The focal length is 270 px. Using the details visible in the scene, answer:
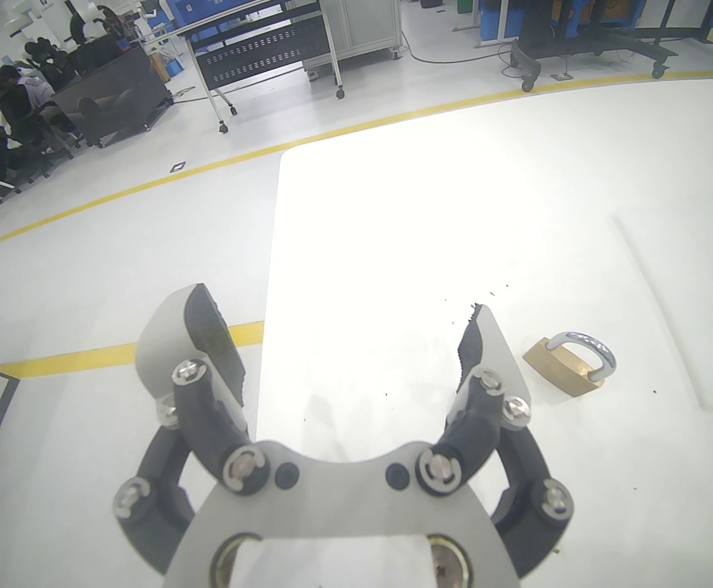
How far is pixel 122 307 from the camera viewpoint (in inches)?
52.56

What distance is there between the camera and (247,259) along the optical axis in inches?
52.04

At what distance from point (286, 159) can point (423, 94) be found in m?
1.980

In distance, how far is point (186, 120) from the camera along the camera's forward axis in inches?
107.31

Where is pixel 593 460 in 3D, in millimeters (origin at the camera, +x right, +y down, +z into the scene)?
(170, 114, 168)

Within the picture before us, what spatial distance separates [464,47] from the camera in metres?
2.228

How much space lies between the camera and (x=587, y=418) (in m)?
0.181

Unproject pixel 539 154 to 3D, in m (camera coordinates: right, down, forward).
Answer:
(0.253, -0.182, 0.333)

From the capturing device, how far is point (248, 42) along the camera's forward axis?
6.153ft

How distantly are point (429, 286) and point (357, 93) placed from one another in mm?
2464

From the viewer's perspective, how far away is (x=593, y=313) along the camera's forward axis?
21.7 cm

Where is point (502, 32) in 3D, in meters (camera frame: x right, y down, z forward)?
(1.234, -2.068, 1.919)

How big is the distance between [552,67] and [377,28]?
1499 mm

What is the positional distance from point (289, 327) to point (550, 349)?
8.80 inches

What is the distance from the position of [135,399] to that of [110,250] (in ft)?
3.866

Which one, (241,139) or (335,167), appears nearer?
(335,167)

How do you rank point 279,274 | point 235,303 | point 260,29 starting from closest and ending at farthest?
point 279,274
point 235,303
point 260,29

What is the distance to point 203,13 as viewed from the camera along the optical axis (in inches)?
66.54

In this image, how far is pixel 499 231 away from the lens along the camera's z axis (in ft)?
0.923

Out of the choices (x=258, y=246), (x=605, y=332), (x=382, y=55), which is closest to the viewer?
(x=605, y=332)

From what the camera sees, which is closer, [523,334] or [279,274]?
[523,334]

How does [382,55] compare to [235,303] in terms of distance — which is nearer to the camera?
[235,303]

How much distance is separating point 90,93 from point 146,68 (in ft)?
2.116
